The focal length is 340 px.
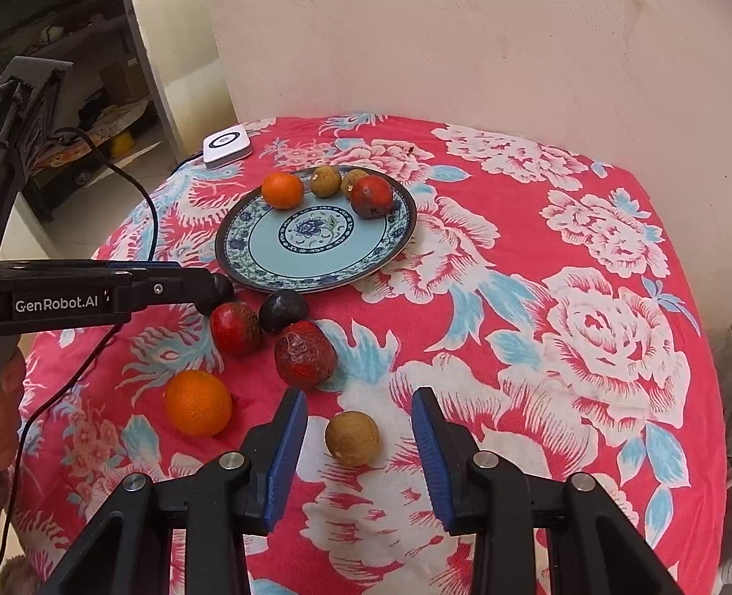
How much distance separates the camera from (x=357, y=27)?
0.972ft

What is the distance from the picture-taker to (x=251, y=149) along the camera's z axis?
349 mm

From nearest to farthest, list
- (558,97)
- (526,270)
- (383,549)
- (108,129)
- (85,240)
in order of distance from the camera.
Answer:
(383,549), (526,270), (558,97), (85,240), (108,129)

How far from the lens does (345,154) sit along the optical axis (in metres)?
0.326

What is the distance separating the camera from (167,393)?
0.142 meters

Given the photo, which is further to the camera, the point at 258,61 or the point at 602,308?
the point at 258,61

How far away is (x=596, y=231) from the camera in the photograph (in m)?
0.231

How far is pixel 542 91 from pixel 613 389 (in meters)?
0.323

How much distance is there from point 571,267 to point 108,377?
1.099 feet

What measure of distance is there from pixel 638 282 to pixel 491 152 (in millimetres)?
201

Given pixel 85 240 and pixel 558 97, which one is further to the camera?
pixel 85 240

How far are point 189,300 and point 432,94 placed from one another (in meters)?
0.346

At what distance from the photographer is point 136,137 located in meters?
2.192

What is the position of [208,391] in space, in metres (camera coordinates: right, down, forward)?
(-0.075, 0.044, 0.143)

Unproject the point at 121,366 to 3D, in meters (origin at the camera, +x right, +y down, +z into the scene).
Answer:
(-0.167, 0.045, 0.182)

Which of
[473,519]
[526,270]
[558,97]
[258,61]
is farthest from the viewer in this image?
[258,61]

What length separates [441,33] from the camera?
0.278m

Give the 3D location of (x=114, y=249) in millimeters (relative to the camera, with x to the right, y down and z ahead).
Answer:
(-257, -52, 272)

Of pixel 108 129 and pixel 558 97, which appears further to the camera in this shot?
pixel 108 129

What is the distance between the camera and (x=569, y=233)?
230 mm

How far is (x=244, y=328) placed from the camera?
167 millimetres

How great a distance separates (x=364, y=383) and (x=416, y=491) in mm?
61

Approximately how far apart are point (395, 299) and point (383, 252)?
3.5 cm
